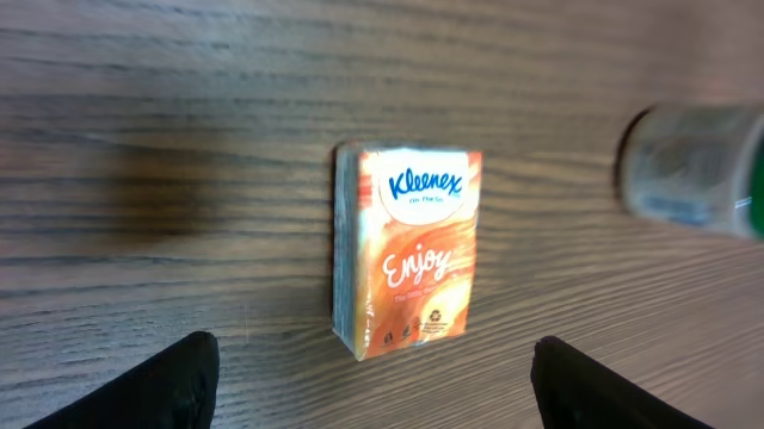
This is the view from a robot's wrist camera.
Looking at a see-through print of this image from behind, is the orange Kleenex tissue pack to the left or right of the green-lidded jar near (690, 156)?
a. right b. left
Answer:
a
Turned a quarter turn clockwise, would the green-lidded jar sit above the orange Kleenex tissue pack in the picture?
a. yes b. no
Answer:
b
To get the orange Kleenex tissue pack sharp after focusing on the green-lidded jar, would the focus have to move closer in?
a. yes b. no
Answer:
a
